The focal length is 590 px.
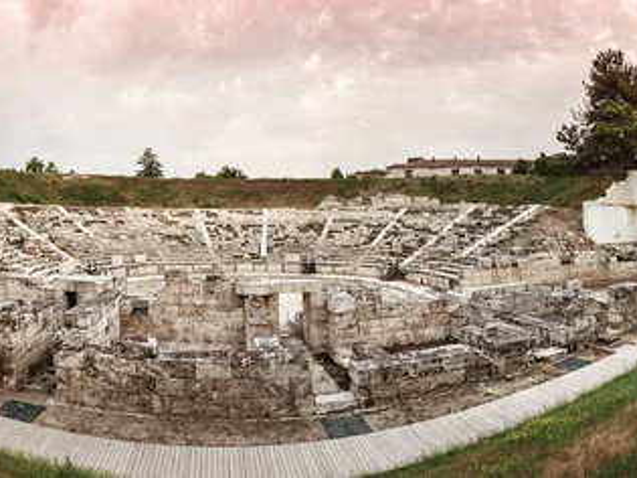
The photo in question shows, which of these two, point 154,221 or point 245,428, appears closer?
point 245,428

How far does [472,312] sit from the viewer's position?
664 inches

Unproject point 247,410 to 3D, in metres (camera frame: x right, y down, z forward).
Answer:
(-1.33, 3.16, 10.92)

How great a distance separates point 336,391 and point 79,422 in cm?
523

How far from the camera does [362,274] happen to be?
27.0 m

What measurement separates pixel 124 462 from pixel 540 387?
829 cm

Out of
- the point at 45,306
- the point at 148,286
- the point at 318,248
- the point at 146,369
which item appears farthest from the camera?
the point at 318,248

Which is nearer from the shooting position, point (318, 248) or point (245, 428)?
point (245, 428)

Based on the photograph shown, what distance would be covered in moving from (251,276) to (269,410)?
15.4 meters

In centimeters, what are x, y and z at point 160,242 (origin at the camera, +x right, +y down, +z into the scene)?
(-839, 16, 3074)

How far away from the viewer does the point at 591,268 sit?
92.7 feet

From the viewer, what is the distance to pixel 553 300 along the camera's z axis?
18.3 metres

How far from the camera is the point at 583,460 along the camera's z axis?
22.5 feet

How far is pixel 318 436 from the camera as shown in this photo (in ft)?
34.2

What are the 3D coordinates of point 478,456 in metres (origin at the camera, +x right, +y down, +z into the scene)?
(2.13, 2.96, 8.50)

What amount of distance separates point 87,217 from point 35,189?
730 centimetres

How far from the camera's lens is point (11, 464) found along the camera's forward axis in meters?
7.98

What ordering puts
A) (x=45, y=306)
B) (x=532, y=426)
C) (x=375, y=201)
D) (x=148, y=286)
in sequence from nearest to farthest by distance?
1. (x=532, y=426)
2. (x=45, y=306)
3. (x=148, y=286)
4. (x=375, y=201)

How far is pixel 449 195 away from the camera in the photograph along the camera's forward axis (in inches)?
1584

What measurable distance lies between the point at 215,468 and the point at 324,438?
6.98ft

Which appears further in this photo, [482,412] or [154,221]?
[154,221]

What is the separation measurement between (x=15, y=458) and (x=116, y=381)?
2714 mm

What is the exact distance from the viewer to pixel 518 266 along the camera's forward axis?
85.2 feet
